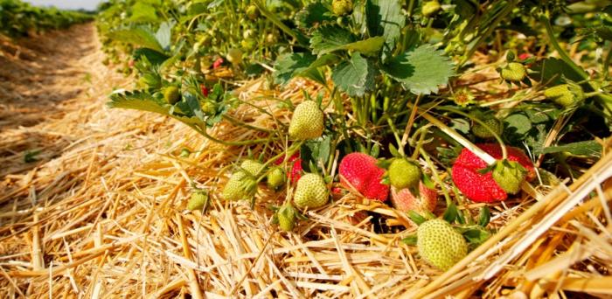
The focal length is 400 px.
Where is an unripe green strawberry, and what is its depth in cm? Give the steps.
Pixel: (441, 244)
Opposite edges: (419, 226), (460, 260)
Size in pixels = sqrt((460 - 419)^2 + (260 - 226)^2) = 53 px
True size ≈ 2.5 cm
Depth = focal length * true size / size in pixels = 400 * 2.5 / 53 = 18.9 cm
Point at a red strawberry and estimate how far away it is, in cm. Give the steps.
Pixel: (485, 181)
Opposite edges: (455, 183), (529, 159)
Size in pixels = sqrt((529 - 455)^2 + (183 - 159)^2) = 78 px
True size ≈ 4.5 cm
Depth = focal length * true size / size in pixels = 400 * 4.5 / 78 = 23.1 cm
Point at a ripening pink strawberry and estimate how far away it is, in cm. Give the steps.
Pixel: (363, 176)
Opposite edges: (343, 158), (386, 197)
Size in pixels = sqrt((386 - 343)^2 + (197 - 158)^2) = 58 px
True size ≈ 3.5 cm
Depth = focal length * true size / size in pixels = 400 * 3.5 / 58 = 24.1 cm
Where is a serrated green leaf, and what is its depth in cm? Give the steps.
Pixel: (420, 69)
Opposite edges: (382, 69), (452, 69)
Size in pixels = 452 - 382 = 70 px
True size ≈ 4.2 cm
Depth = focal length * true size / size in pixels = 400 * 4.2 / 70 = 24.0 cm
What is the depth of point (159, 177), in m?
0.33
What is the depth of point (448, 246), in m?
0.18
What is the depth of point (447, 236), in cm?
18.6
